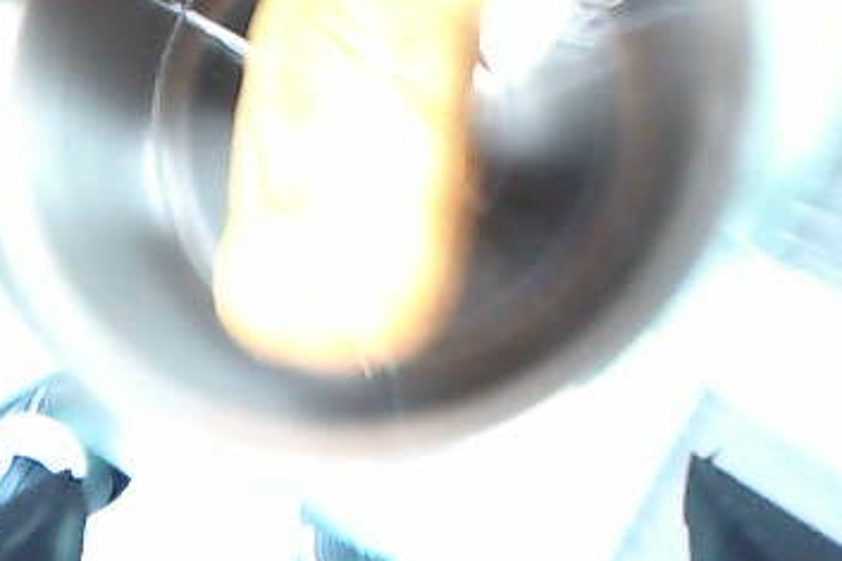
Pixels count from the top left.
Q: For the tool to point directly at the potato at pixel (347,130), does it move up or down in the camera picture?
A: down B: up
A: B
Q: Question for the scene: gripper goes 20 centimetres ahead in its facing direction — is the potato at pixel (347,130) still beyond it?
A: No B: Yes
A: A
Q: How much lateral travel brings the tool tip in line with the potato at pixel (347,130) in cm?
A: 0.8 centimetres left.
